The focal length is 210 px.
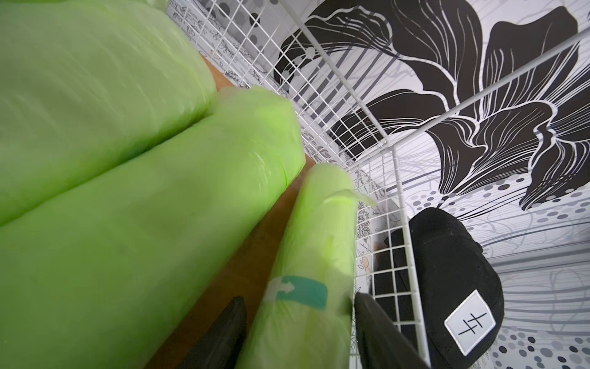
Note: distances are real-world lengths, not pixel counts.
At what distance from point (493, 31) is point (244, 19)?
26.4 centimetres

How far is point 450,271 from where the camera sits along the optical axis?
8.89 inches

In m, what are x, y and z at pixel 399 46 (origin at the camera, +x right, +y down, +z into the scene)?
(0.113, -0.147, 0.233)

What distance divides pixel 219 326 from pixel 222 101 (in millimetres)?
92

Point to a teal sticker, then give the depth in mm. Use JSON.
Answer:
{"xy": [302, 292], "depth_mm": 81}

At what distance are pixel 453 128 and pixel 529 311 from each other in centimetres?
49.9

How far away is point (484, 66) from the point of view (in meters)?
0.235

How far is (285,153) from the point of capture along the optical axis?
11.1cm

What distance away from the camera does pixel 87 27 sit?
69 mm

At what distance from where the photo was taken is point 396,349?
0.063 m

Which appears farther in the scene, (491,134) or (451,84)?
(491,134)

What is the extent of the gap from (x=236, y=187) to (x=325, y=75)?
233 millimetres

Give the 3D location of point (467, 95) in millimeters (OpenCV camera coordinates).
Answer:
(211, -106, 260)

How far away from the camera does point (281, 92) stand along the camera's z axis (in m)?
0.266

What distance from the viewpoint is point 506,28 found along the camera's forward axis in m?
0.211

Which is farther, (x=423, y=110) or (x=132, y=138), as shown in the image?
(x=423, y=110)

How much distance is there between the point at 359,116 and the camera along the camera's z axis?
0.293m

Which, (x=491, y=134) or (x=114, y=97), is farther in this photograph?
(x=491, y=134)
